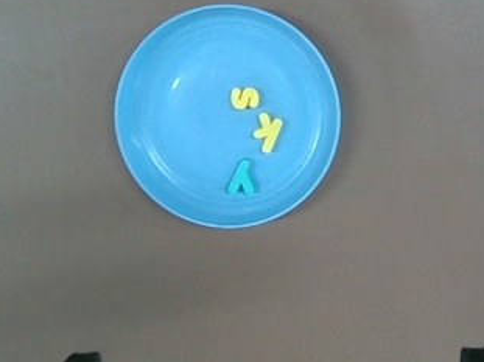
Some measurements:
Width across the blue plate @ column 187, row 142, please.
0.197 m

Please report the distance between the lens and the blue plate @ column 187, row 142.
0.551 m

